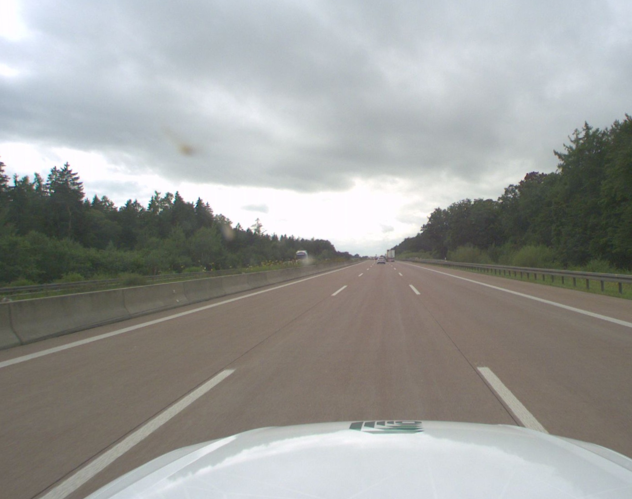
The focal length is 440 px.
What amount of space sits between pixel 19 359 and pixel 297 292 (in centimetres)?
1253

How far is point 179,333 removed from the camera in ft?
31.6

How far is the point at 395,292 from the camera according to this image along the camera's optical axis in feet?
60.9

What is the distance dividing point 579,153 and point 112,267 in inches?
3020

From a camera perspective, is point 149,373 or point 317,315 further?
point 317,315

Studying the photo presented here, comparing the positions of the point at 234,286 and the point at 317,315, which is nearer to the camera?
the point at 317,315

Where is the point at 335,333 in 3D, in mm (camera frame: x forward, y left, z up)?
(8848, -446, -1666)

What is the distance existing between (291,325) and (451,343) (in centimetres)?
394

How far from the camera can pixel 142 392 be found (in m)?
5.42

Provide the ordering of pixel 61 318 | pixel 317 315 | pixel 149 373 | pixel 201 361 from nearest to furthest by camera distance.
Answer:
1. pixel 149 373
2. pixel 201 361
3. pixel 61 318
4. pixel 317 315

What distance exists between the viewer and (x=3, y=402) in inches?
213

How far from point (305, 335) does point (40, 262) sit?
6445 centimetres

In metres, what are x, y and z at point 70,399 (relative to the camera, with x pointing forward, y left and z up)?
(5.37, 2.67, -1.66)

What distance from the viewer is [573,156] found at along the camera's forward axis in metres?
63.2

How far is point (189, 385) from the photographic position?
5.65 meters

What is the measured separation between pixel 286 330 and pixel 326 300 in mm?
6411

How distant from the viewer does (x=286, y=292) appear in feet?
65.8

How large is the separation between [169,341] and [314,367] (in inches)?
145

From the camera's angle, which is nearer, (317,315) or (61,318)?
(61,318)

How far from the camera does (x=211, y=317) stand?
12115 millimetres

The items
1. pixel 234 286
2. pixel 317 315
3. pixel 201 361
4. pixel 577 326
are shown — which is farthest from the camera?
pixel 234 286

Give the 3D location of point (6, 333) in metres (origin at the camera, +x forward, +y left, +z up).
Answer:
(8.89, 5.48, -1.50)

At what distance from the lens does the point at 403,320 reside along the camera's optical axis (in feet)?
33.4
